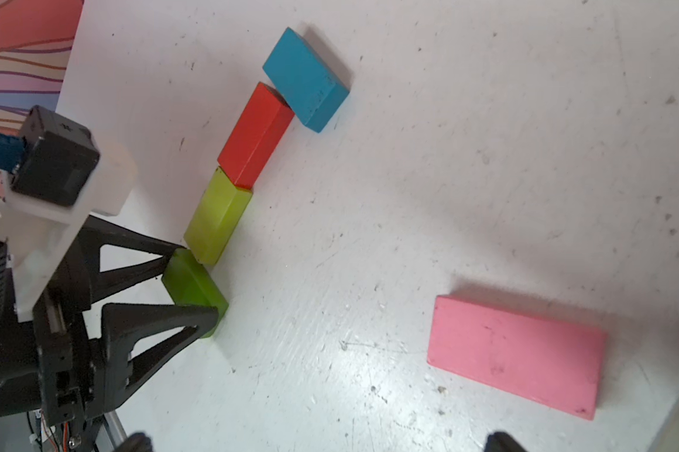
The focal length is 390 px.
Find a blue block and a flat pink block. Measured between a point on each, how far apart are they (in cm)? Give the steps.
Blue block: at (305, 80), depth ≈ 23.5 cm
Flat pink block: at (515, 363), depth ≈ 15.2 cm
Difference across the image ≈ 15.7 cm
Depth difference = 23.5 - 15.2 = 8.3 cm
Distance = √(difference across the image² + depth difference²) = √(15.7² + 8.3²) = 17.8 cm
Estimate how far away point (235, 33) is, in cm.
30.4
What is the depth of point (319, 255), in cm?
23.2
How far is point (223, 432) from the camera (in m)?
0.268
